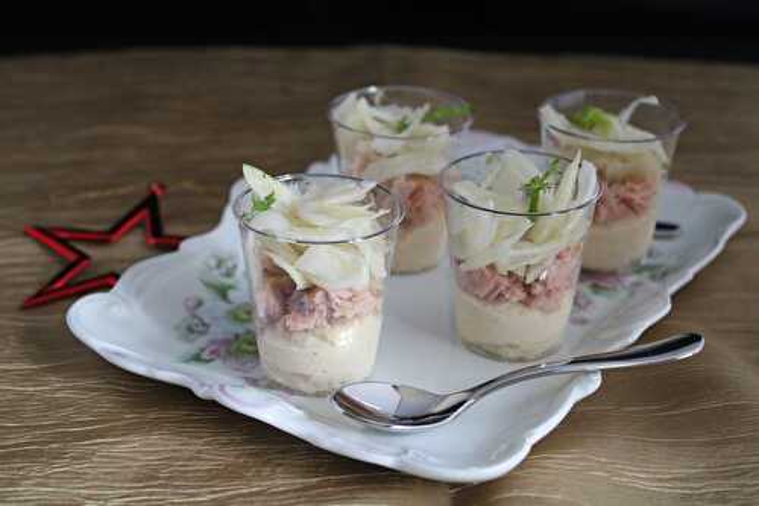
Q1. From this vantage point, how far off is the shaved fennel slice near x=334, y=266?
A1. Looks like 17.8 inches.

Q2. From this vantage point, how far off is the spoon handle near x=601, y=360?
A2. Looks like 18.4 inches.

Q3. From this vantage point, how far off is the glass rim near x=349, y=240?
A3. Looks like 17.8 inches.

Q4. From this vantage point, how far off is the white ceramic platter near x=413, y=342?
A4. Looks like 20.2 inches.

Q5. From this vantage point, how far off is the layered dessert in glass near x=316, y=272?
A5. Looks like 17.8 inches.

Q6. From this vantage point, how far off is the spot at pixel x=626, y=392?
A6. Looks like 18.8 inches.

